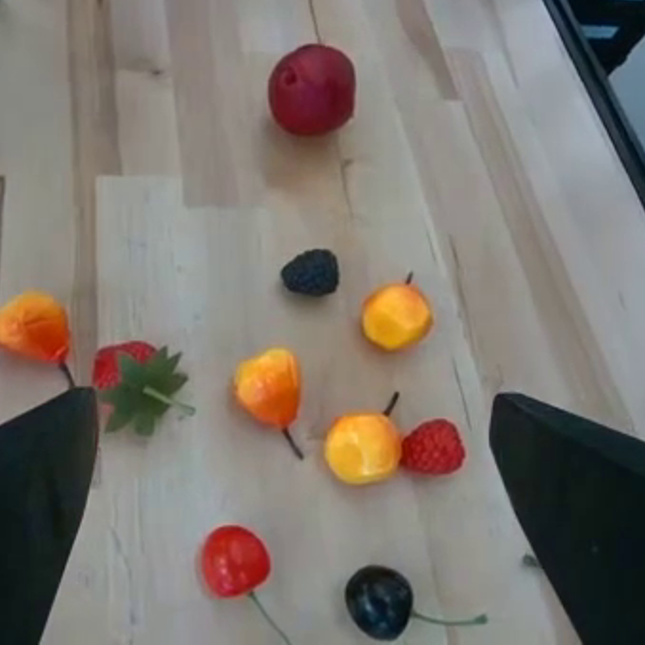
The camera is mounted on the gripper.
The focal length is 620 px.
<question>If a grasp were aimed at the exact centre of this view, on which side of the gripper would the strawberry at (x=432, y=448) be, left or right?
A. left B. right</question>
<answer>B. right</answer>
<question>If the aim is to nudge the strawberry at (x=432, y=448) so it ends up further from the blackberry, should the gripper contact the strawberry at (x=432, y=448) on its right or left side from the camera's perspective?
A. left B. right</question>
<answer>A. left</answer>
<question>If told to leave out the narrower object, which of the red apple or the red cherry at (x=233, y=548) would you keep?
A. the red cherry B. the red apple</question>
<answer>B. the red apple</answer>
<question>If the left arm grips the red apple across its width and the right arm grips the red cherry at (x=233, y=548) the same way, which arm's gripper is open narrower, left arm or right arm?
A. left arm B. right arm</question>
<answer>B. right arm</answer>
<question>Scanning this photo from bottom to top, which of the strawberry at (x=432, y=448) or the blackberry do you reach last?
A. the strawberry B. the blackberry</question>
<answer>B. the blackberry</answer>
